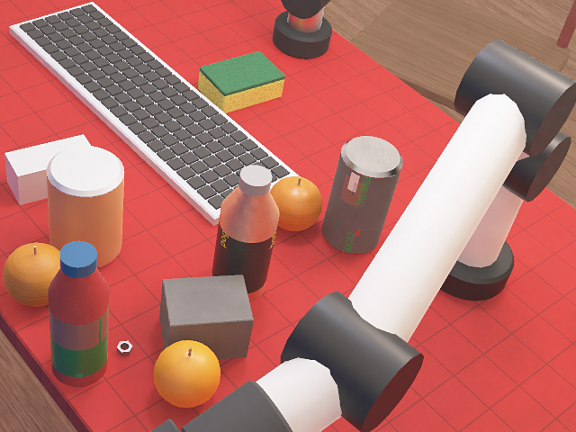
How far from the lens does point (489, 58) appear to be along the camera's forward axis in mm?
780

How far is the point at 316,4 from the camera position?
1.201 meters

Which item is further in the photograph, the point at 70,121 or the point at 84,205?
the point at 70,121

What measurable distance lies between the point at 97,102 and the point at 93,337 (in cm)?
40.9

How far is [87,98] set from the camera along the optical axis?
1.109 meters

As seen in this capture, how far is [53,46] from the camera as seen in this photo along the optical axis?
1170mm

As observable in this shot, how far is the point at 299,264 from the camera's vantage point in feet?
3.216

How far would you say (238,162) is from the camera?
1.060m

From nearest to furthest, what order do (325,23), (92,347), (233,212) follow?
(92,347), (233,212), (325,23)

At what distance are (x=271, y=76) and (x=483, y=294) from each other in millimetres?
402

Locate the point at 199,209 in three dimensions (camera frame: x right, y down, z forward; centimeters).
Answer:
(-9.9, -0.8, 100.9)

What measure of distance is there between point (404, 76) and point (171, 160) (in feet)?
3.479

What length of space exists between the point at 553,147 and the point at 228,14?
62.5cm

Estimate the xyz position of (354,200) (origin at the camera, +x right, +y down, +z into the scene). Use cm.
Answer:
(6.9, -1.6, 94.5)

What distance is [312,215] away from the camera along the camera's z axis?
98.6 cm

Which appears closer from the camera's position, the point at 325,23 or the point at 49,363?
the point at 49,363

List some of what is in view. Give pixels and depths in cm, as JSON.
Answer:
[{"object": "box", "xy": [207, 313], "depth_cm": 83.7}, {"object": "sponge", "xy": [240, 82], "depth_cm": 114.4}]

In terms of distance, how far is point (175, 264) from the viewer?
95.3 centimetres
